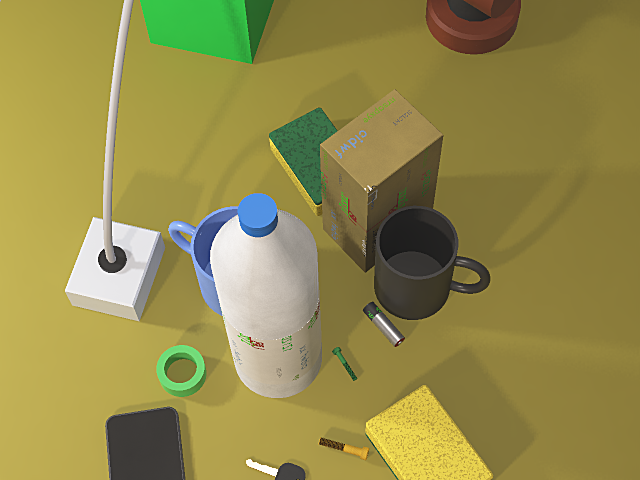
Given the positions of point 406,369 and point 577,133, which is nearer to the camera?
point 406,369

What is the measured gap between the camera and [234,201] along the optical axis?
1.256 meters

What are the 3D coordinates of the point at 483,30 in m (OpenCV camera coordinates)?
(0.181, -0.231, 1.305)

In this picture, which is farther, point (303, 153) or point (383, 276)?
point (303, 153)

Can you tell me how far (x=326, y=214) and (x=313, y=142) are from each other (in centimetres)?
9.5

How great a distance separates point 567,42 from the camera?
1.339 metres

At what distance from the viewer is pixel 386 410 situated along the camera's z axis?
3.666 ft

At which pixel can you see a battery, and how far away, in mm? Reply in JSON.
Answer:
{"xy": [383, 324], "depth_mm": 1175}

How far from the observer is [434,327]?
1.188 meters

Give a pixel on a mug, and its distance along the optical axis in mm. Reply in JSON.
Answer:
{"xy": [420, 253], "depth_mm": 1220}

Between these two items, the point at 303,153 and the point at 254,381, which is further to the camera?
the point at 303,153

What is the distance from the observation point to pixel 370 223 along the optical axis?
1.121 meters

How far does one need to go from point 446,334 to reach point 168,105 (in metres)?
0.403

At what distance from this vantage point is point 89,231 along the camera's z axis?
119.9cm

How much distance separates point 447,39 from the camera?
1321 mm

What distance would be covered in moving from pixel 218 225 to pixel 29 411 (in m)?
0.259

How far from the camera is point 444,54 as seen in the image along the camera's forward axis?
1335mm

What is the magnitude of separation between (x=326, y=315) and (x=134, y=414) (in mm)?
214

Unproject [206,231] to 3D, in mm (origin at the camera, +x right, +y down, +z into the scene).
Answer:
(-112, -8, 1168)
